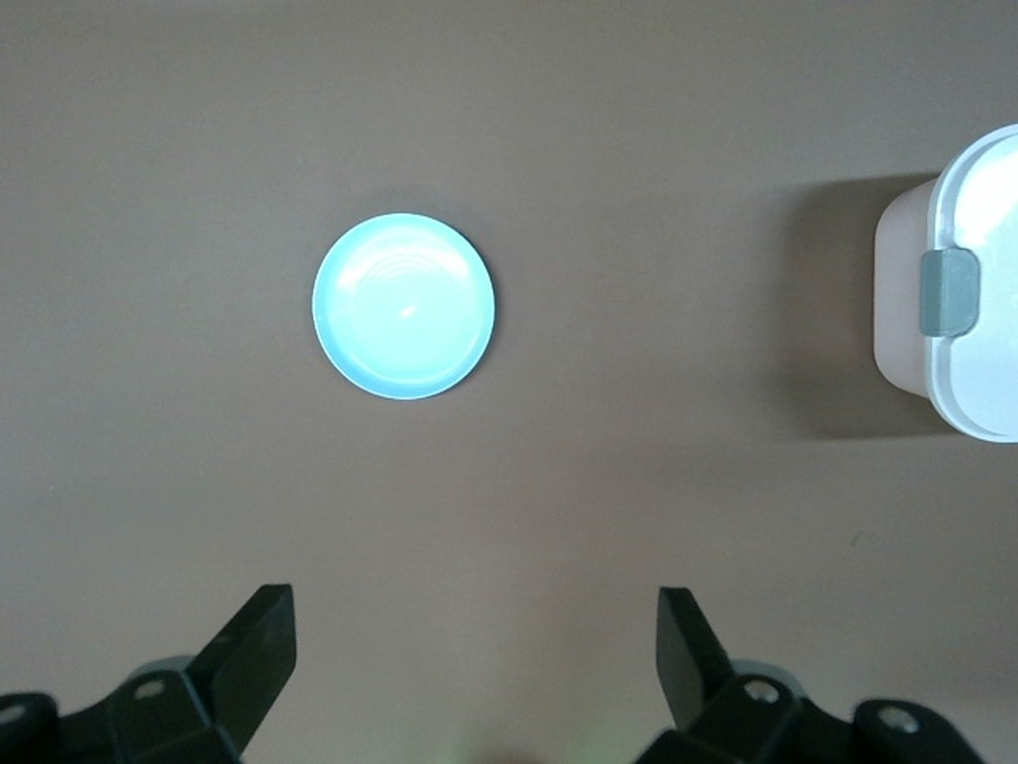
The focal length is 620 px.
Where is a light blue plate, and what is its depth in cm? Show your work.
Position in the image: (404, 295)
Edges: (403, 214), (403, 398)
Size in pixels = 398 - 214 = 184 px
Real size ≈ 18.5 cm
Depth = focal length * real size / size in pixels = 620 * 18.5 / 184 = 62.3 cm
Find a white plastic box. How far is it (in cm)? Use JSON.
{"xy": [945, 274], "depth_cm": 45.3}
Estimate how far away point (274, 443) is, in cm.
66.3
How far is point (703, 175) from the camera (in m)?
0.60
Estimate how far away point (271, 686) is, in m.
0.14
